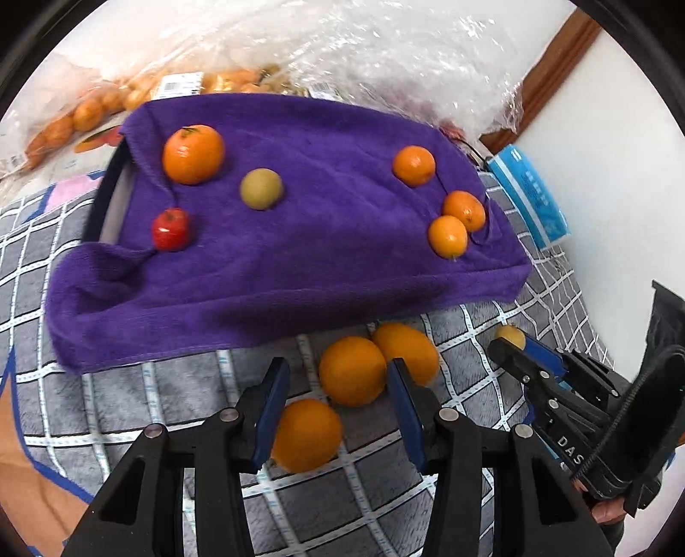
Estimate the distance that separates the spot at 329,179 and the purple towel at pixel 299,239. Give it in inches.
2.5 inches
Depth estimate for the spot at 301,137, please. Give it in inches.
8.3 inches
Which object lies further away from the lens, the spot at 299,519 or the greenish-brown fruit at pixel 261,188?
the greenish-brown fruit at pixel 261,188
Give a pixel on the small red fruit, and its distance along the optical axis in inches.
171,229, 4.6 inches
Between the spot at 262,445 and the spot at 266,177, which is at greater depth?
the spot at 266,177
